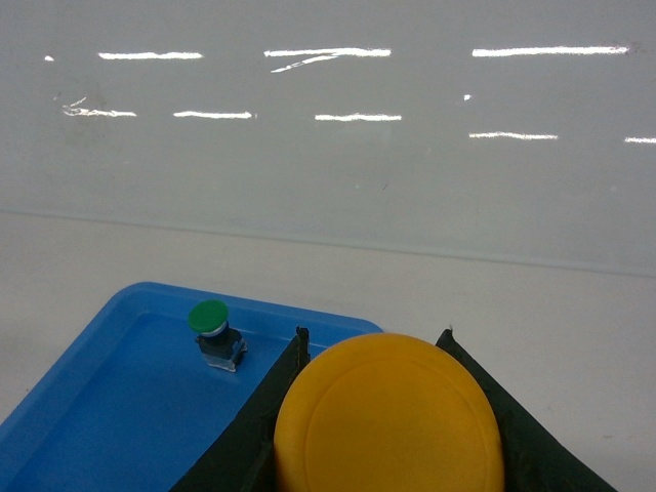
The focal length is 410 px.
Prompt: what depth is the point at 566,295 at
[centimetres] Return JSON.
Response: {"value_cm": 46.2}

Prompt: farther from camera: the blue box at pixel 104,410 or the yellow button at pixel 390,420? Return JSON.
Response: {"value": "blue box"}

Prompt: Check the photo: how much farther is the point at 616,297 than the point at 496,401 in centimetres? Return JSON.
Response: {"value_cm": 37.8}

Prompt: I'd like to know which is nearer the camera: the point at 504,182 or the point at 93,200. Return JSON.
Response: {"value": "point at 504,182"}

Prompt: Estimate depth: the point at 468,424. [centimetres] Return JSON.
Response: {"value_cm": 6.8}

Prompt: Need depth of the point at 276,271 from the camera. [centimetres] Return JSON.
Response: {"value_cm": 53.0}

Prompt: Straight-line distance, the blue box at pixel 104,410 to the yellow button at pixel 390,420 in centimetres? Return JSON.
Response: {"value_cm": 43.0}

